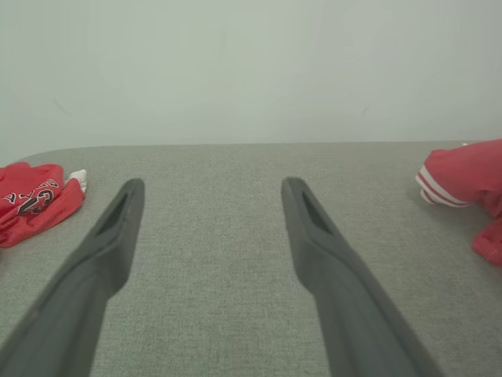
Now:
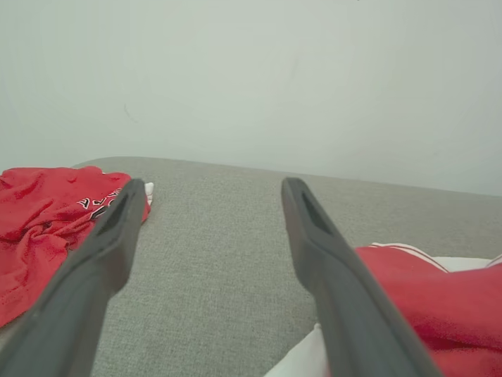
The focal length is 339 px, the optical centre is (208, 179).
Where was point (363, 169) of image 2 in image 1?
[298, 133]
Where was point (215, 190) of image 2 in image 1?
[151, 169]
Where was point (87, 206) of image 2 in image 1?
[14, 201]
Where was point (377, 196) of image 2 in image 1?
[306, 154]
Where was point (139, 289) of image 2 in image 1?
hidden
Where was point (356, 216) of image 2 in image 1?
[287, 174]
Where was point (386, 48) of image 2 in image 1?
[304, 13]
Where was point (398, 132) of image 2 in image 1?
[326, 94]
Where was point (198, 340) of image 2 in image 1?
[137, 310]
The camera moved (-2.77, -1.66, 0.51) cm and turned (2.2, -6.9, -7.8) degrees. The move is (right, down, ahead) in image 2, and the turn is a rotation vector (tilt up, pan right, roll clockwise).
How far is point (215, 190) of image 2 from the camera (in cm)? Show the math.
Same point in image 1: (151, 169)
Lens distortion: small
Without the rotation = (151, 169) rotated by (-2.2, 6.9, 7.8) degrees = (193, 177)
Shift in x = 193 − 215 = -22 px
Pixels from centre = 193 − 208 = -15 px
Depth = (focal length × move right − pixels from centre × move ahead) / shift = (339 × (-2.77) − (-15) × 0.51) / (-22) = (-939.03 − (-7.65)) / (-22) = -931.38 / (-22) = 42.3 cm
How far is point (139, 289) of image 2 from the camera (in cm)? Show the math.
Same point in image 1: hidden, so can't triangulate
Depth by eye ≈ 27.8 cm
